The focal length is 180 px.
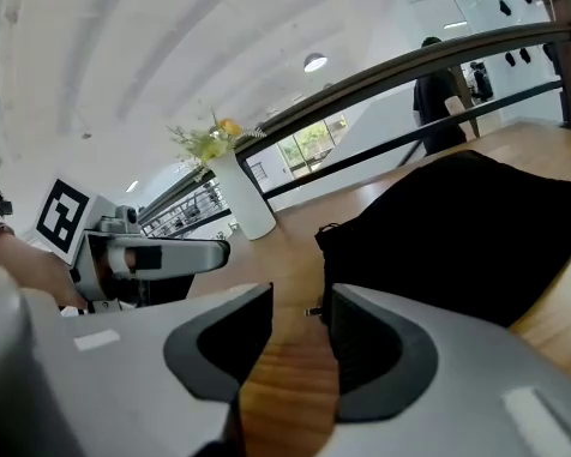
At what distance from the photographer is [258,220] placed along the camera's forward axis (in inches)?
19.42

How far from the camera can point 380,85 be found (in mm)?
381

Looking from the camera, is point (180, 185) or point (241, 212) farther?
point (180, 185)

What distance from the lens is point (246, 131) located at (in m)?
0.402

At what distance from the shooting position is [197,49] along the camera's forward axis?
200.5 centimetres

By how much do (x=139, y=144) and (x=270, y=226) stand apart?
189.01 inches

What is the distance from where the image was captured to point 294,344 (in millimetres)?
191

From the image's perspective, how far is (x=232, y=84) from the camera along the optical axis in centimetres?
329.3

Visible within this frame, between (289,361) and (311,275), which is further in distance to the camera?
(311,275)

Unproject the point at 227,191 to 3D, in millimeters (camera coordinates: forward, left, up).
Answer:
(468, 156, 96)

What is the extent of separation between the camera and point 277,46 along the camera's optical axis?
2628 millimetres

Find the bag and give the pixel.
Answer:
[458, 232]

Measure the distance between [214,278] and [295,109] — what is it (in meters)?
0.530

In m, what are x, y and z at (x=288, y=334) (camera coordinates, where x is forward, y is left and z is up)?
(0.208, -0.002, -0.126)

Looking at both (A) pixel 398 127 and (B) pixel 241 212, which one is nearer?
(B) pixel 241 212

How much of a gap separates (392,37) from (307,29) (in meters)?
1.802

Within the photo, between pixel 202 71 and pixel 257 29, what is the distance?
4.300 feet

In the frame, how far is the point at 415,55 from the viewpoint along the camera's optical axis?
0.957 feet
